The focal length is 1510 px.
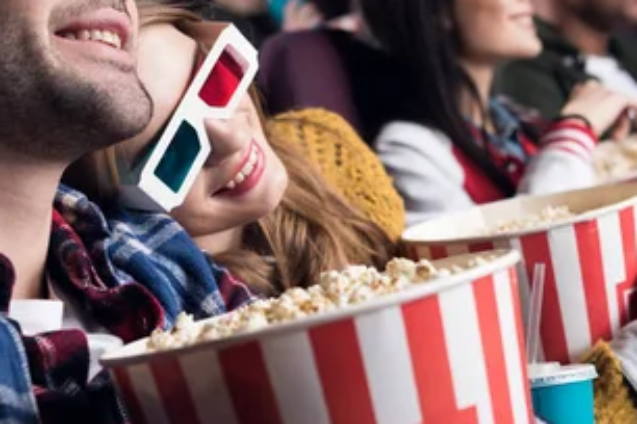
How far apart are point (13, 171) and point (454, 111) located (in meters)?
1.41

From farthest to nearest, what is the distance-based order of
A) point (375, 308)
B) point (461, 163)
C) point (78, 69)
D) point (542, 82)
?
point (542, 82) > point (461, 163) > point (78, 69) > point (375, 308)

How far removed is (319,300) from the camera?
87cm

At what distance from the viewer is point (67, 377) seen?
1061 mm

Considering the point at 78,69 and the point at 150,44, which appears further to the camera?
the point at 150,44

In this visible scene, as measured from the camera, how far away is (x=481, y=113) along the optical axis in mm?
2617

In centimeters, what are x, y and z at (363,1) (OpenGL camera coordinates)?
(8, 38, -270)

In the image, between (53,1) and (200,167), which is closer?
(53,1)

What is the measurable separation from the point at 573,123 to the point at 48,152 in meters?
1.25

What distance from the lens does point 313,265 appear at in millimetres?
1616

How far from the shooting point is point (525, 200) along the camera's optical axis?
147 centimetres

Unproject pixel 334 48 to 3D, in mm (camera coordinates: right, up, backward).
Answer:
(25, 265, -2451)

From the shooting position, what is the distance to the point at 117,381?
2.83 feet

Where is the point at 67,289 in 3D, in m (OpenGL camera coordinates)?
(-0.20, -0.06, -1.21)

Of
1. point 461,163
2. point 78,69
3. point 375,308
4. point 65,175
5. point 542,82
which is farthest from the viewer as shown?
point 542,82

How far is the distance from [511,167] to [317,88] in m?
0.38

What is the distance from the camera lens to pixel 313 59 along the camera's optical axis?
2.40 meters

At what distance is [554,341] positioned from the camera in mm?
1316

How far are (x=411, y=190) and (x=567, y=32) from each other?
1.30m

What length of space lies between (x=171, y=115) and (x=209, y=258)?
0.16 m

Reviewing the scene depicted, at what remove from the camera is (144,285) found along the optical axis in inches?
48.8

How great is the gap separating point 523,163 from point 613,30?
44.3 inches

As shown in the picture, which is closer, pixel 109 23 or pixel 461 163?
pixel 109 23
